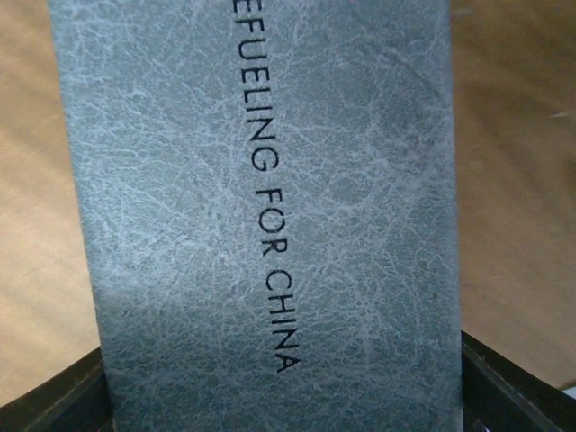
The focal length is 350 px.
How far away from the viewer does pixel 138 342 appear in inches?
2.51

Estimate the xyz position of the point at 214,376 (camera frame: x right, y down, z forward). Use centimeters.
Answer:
(-1.4, 3.0, 6.5)

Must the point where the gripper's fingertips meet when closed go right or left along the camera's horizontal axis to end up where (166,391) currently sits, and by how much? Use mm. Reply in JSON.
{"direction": "left", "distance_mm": 23}

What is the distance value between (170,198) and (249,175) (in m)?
0.01

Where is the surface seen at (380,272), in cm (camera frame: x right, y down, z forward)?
(1.6, 1.0, 6.4)

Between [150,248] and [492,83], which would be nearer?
[150,248]

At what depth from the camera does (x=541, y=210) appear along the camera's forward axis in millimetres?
99

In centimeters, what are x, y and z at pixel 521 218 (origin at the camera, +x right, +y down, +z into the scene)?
(6.6, 0.0, 9.9)

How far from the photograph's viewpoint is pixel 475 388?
7.0 centimetres

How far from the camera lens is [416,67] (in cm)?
5.9

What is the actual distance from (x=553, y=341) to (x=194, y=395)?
0.10m

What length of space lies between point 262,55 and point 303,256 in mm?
35

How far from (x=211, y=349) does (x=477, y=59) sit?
0.10m

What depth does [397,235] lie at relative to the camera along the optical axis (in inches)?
2.48

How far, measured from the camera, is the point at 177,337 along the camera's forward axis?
2.51 inches

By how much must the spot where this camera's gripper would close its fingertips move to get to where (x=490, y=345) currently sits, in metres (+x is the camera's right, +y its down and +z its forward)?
(0.059, 0.005, 0.007)

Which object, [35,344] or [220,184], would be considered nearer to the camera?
[220,184]

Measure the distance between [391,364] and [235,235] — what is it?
0.04 m

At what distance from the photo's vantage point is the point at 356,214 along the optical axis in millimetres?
62

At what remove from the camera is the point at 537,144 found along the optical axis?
9.7cm

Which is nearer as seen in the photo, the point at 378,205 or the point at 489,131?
the point at 378,205

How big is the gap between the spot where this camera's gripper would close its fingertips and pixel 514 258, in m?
0.07

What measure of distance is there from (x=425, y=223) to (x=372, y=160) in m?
0.01

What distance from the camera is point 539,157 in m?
0.10
